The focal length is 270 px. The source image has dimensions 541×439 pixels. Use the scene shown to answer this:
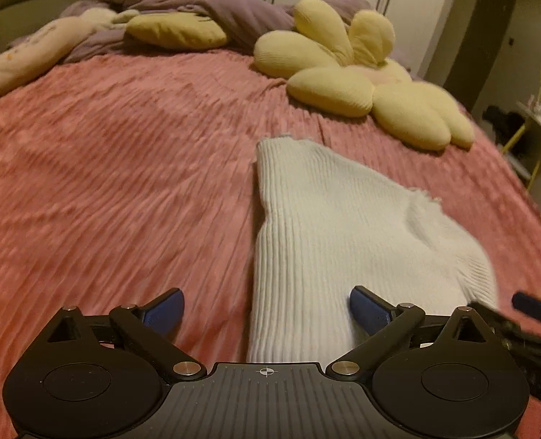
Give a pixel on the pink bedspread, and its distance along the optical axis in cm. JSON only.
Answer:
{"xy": [114, 175], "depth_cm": 24.7}

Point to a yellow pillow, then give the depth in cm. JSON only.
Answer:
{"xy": [177, 31], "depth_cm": 51.7}

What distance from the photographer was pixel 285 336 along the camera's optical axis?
0.123 meters

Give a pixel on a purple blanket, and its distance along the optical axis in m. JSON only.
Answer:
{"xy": [228, 13], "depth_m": 0.552}

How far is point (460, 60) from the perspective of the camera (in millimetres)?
2454

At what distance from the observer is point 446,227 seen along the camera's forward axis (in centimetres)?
22.0

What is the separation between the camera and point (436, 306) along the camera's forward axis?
0.148 metres

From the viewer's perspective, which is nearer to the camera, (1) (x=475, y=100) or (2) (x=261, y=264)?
(2) (x=261, y=264)

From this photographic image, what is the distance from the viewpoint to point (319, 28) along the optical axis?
48.9 cm

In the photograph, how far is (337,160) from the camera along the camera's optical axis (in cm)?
25.1

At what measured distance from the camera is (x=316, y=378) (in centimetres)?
5.7

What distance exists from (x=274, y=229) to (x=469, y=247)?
0.605 ft

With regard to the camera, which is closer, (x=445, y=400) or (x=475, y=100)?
(x=445, y=400)

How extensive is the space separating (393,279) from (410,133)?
321 mm

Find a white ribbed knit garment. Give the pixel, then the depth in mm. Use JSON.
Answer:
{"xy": [340, 232], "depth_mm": 183}

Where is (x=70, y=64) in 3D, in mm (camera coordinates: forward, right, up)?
(474, -525, 416)

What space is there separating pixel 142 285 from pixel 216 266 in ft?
0.182

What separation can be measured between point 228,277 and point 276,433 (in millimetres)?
148

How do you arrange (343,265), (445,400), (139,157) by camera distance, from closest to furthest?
(445,400)
(343,265)
(139,157)

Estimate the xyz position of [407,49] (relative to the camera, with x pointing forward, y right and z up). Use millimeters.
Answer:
(1547, 1044, 1301)

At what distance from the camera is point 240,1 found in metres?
0.551
